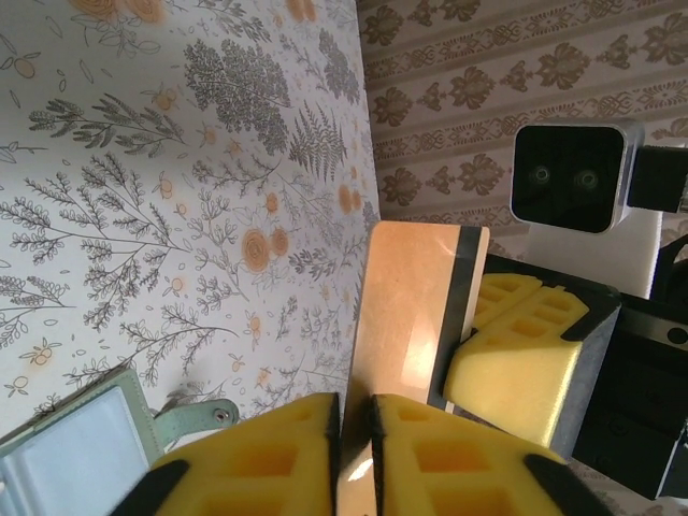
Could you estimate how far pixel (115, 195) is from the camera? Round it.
Depth: 10 inches.

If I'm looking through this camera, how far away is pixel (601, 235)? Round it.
About 7 inches from the camera.

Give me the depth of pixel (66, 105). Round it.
It's roughly 9 inches from the lens.

